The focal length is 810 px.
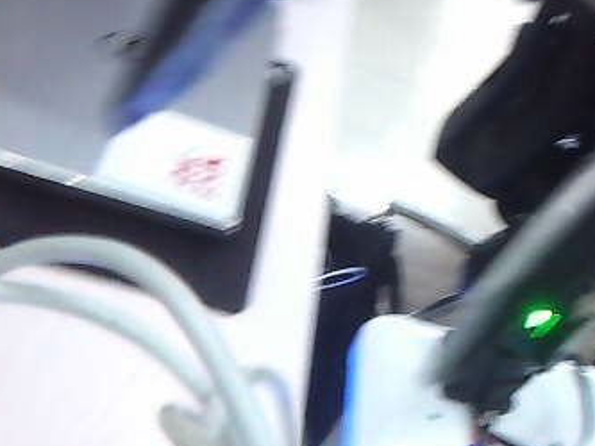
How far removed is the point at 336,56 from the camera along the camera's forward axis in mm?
805

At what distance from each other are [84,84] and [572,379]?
0.424 m

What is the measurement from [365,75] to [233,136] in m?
1.594

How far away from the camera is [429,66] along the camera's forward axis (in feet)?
7.571

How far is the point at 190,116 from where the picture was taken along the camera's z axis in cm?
62.9

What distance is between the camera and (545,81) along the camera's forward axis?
48.12 inches

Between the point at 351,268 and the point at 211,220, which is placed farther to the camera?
the point at 351,268

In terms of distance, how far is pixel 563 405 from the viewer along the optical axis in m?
0.574

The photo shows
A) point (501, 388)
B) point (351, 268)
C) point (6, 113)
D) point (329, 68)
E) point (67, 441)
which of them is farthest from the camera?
point (351, 268)

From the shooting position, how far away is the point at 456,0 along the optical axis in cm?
266.3

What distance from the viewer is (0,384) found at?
464mm

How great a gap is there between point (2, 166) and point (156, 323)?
0.143 metres

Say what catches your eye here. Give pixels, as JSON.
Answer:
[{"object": "cable", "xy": [174, 427]}]

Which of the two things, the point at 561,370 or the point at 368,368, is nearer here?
the point at 368,368

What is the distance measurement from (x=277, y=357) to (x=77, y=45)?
29.5cm

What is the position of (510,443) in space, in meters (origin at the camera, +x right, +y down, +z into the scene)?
(0.142, 0.148, 0.531)

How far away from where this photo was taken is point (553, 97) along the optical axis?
1207 millimetres

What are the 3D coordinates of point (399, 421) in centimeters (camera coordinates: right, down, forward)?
(6.6, 12.9, 52.0)
